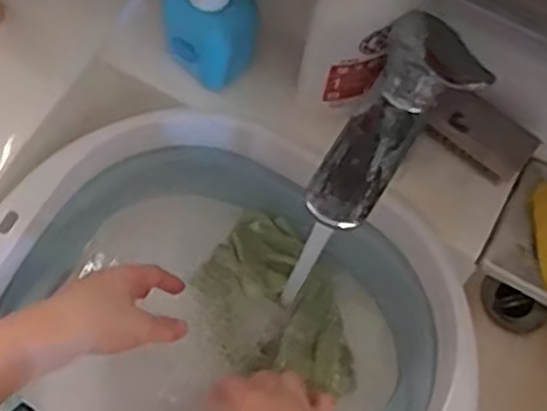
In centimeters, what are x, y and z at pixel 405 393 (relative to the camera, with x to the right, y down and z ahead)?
(9.8, 14.1, 56.7)

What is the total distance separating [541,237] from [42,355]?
14.55 inches

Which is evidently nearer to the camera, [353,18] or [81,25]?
[353,18]

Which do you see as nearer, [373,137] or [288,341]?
[373,137]

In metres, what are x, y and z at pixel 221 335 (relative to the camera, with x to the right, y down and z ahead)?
(-0.041, 0.101, 0.575)

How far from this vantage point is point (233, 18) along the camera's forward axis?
52.8 centimetres

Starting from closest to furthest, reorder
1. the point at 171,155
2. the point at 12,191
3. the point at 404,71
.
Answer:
the point at 404,71, the point at 12,191, the point at 171,155

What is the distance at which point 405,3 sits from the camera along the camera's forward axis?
0.471 m

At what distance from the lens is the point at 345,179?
0.462 meters

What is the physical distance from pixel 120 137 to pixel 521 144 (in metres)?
0.297

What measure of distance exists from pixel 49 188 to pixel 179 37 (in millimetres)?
148

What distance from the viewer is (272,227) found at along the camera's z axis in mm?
612

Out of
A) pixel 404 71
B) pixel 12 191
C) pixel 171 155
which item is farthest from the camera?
pixel 171 155

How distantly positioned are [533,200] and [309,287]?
7.12 inches

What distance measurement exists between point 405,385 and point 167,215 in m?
0.254

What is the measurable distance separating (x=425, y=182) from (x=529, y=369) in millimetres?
219

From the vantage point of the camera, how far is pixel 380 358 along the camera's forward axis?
1.955 ft

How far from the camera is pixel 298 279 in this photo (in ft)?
1.781

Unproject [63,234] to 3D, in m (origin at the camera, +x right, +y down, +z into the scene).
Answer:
(-0.166, 0.023, 0.578)

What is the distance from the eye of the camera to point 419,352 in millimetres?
566

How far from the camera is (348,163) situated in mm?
465

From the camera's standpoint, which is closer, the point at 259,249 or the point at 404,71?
the point at 404,71

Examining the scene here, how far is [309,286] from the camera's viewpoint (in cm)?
59.1
